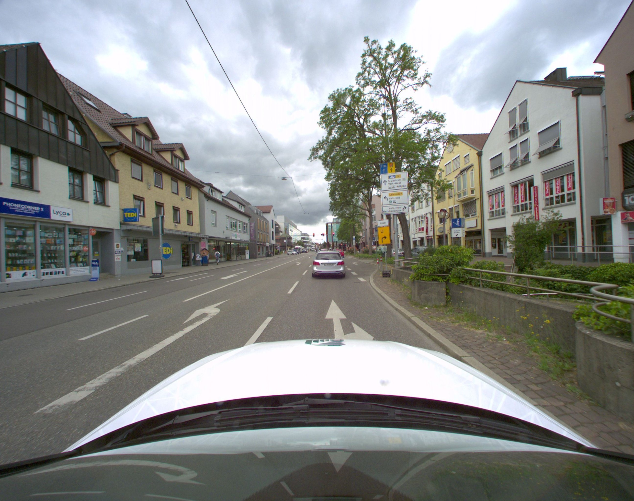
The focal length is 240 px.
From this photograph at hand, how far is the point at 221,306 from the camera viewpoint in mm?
6532

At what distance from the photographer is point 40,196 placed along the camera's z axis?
11.4 metres

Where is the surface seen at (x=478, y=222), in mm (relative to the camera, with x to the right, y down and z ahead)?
(18051, -3042, 27262)

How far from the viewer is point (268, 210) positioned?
206 ft

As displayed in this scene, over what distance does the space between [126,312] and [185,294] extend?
2442 millimetres

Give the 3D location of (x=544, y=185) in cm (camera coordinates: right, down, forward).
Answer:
(1805, -513, 1923)

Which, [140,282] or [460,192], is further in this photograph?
[460,192]

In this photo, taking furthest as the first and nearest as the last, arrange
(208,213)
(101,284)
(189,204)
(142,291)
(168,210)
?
(208,213) → (189,204) → (168,210) → (101,284) → (142,291)

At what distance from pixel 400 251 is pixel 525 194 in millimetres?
14775

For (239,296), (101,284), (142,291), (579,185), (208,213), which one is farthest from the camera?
(208,213)

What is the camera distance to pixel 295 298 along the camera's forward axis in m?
7.52

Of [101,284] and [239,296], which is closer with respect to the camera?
[239,296]

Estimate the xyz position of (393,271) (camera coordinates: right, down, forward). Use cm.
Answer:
(317, 98, 1043)

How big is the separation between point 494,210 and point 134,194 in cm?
3325

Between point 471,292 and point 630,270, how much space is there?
10.9 meters

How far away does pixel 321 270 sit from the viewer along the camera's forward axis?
12.0 m

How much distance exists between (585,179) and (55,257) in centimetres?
3266

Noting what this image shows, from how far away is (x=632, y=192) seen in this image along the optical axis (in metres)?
11.8

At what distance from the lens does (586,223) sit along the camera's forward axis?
16161 millimetres

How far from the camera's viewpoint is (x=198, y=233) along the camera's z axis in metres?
26.1

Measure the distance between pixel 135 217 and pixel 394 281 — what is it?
1733 cm

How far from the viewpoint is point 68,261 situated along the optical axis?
12.7 m

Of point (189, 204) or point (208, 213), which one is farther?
point (208, 213)
